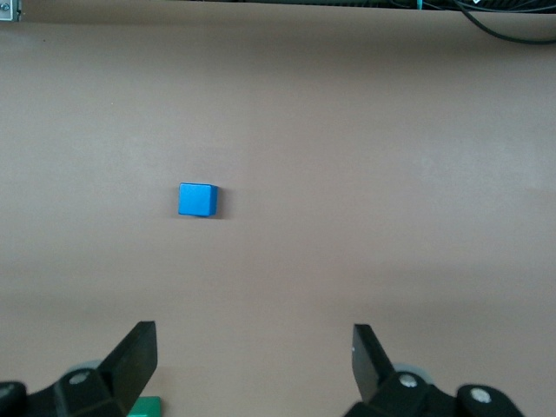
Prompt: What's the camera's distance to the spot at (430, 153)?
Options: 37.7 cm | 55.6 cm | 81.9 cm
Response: 55.6 cm

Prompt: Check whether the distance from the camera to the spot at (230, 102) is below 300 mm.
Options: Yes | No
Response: No

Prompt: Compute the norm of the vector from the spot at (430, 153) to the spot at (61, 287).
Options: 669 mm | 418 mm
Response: 669 mm

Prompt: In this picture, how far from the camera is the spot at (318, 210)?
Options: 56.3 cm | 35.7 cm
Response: 56.3 cm

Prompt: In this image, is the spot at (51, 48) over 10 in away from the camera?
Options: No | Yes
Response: Yes

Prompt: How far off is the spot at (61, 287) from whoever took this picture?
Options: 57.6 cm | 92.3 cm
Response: 57.6 cm

